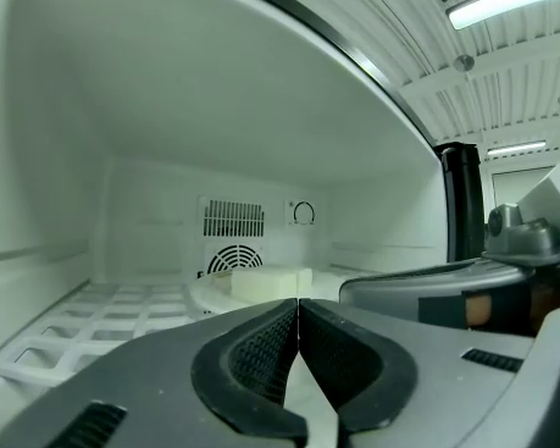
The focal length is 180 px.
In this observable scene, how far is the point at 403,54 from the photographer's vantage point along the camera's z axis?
1916 mm

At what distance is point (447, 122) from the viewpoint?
10.872 feet

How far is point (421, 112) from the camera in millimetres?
3269

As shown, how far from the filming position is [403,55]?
1937 mm

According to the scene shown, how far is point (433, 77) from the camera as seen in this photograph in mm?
1991

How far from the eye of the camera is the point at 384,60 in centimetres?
214.9
